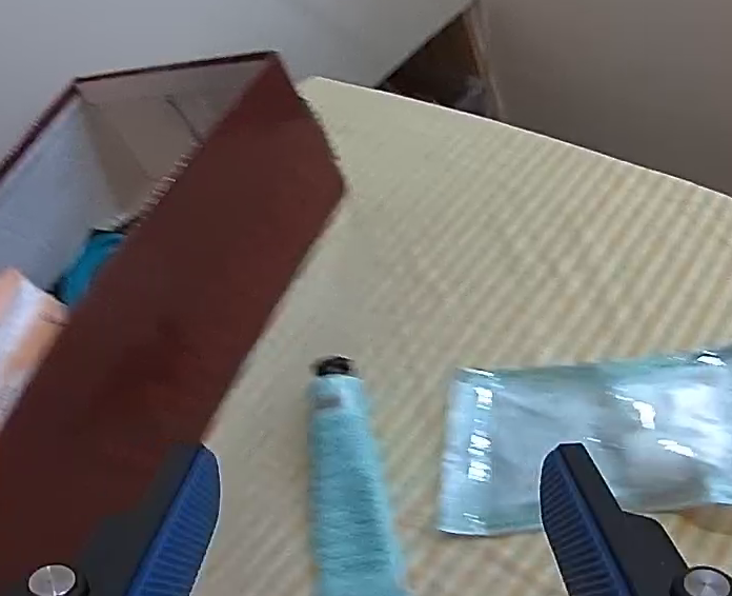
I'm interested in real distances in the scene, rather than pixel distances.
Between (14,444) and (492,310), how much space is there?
8.49 inches

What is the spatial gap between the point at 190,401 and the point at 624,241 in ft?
0.730

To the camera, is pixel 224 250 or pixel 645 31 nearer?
pixel 224 250

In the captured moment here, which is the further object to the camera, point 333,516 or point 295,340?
point 295,340

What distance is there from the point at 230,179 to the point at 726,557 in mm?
267

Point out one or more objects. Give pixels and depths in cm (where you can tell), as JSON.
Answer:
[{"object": "clear pouch", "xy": [606, 435]}, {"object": "open maroon box", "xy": [164, 335], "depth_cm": 28.3}, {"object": "teal tube", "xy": [353, 493], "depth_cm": 25.7}]

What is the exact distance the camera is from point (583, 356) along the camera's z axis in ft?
0.875

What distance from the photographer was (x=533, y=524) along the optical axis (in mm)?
233

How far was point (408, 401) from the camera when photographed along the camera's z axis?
28.5 centimetres

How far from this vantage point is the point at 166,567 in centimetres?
8.7

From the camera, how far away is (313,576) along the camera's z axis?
0.821 ft

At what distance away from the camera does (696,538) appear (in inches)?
8.08

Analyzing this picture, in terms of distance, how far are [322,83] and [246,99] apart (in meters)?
0.177

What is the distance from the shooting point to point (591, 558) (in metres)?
0.085

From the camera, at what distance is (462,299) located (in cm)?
30.7

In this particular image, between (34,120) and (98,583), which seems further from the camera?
(34,120)

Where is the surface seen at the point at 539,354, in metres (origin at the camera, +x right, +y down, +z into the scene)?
(0.075, 0.025, 0.276)

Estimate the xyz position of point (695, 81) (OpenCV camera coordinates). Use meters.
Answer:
(0.330, -0.215, 0.564)
